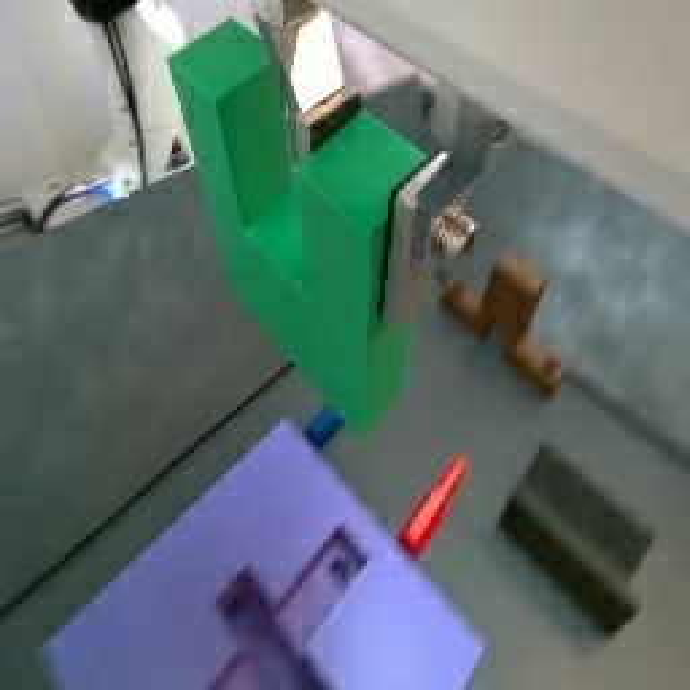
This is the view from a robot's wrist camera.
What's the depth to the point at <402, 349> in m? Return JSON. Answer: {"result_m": 0.174}
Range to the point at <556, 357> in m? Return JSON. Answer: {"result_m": 0.584}
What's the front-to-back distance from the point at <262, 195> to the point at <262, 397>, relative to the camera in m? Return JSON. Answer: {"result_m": 0.331}
